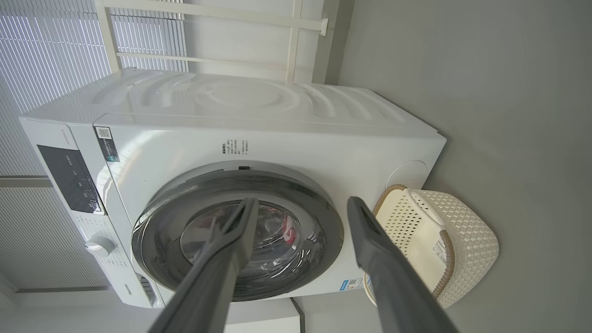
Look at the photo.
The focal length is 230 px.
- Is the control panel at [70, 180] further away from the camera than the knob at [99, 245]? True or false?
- false
